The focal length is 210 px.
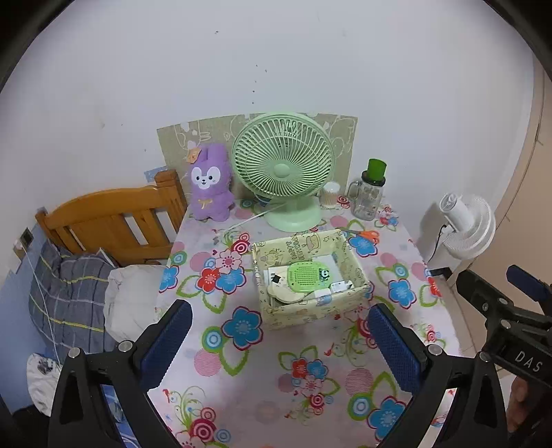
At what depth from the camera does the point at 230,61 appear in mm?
386

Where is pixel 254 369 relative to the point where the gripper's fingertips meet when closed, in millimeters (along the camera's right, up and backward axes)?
(-44, -202, -208)

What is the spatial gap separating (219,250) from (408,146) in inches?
27.65

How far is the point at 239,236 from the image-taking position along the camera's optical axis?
1.901 ft

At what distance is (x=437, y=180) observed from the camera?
67.8cm

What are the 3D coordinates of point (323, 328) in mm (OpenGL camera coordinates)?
(89, -175, -395)

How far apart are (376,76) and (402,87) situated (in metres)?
0.096

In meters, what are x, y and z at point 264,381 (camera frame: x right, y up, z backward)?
(-0.026, -0.254, -0.323)

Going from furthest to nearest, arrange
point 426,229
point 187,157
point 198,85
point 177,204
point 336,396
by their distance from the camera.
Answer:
point 426,229, point 177,204, point 187,157, point 198,85, point 336,396

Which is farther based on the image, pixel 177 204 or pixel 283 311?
pixel 177 204

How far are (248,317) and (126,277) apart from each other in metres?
0.454

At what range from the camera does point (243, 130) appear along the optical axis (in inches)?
14.56

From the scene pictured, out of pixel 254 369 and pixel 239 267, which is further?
pixel 239 267

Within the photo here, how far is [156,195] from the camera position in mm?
609

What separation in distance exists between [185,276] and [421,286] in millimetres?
598

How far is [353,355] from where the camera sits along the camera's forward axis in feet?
1.149

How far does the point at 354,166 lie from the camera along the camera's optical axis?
0.643 metres

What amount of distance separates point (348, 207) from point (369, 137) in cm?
24.4

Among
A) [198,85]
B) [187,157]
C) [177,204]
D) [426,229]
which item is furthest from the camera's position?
[426,229]

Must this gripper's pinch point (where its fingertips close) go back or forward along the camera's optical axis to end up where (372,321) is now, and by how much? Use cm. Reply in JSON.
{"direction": "back", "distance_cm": 2.8}

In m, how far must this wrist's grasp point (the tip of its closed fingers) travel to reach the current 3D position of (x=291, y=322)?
0.274

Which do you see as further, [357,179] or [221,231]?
[357,179]

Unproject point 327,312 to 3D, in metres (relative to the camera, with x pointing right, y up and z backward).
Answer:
(0.093, -0.135, -0.377)

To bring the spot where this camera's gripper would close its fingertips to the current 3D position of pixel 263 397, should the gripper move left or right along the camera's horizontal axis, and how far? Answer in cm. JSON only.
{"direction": "left", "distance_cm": 2.6}

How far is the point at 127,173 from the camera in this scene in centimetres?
57.1

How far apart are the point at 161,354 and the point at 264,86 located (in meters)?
0.591

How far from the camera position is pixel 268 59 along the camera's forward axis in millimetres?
391
